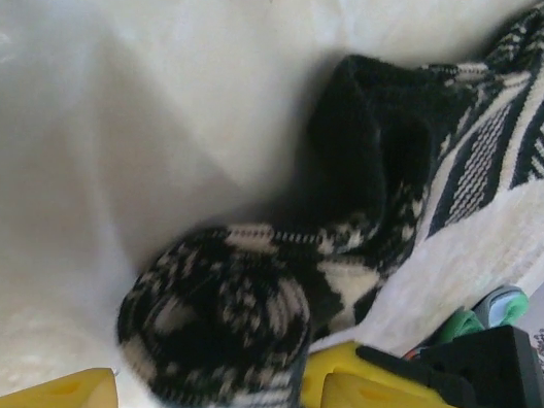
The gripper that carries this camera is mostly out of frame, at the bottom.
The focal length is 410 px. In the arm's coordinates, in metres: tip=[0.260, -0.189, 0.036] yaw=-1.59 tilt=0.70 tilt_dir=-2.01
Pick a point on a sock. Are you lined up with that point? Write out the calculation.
Sock: at (394, 178)
Where the gripper would land if it went straight down: (220, 391)
Gap right in the image ≈ 0.055 m
Gap up in the image ≈ 0.035 m
Image right, in the arm's axes = (cos(yaw), sin(yaw)) = (cos(-1.59), sin(-1.59)) = (-0.019, -1.000)
Image up, in the arm's axes = (-sin(yaw), cos(yaw)) = (1.000, -0.019)
Move = gap right · image right + gap up · image up = 0.055 · (-0.019, -1.000) + 0.035 · (1.000, -0.019) = (0.034, -0.056) m
Target = tip + move = (0.260, -0.189) + (0.034, -0.056) = (0.294, -0.245) m
Length of the move = √(0.034² + (-0.056)²) = 0.066 m
Lined up (within 0.02 m)? 0.066 ≥ 0.02, so no
